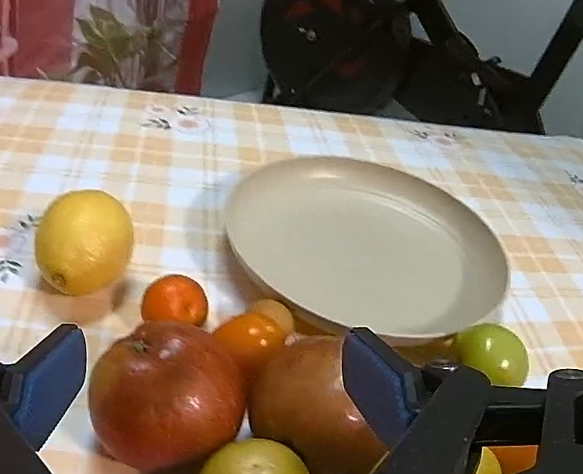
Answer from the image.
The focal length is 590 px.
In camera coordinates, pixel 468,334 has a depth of 30cm.
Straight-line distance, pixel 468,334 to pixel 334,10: 131cm.
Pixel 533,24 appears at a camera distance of 140cm.
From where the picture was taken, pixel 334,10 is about 145cm away.
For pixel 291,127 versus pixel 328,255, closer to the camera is pixel 328,255.
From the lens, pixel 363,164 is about 46cm away.
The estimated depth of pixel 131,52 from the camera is 97cm.
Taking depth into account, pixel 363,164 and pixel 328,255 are 10cm apart.
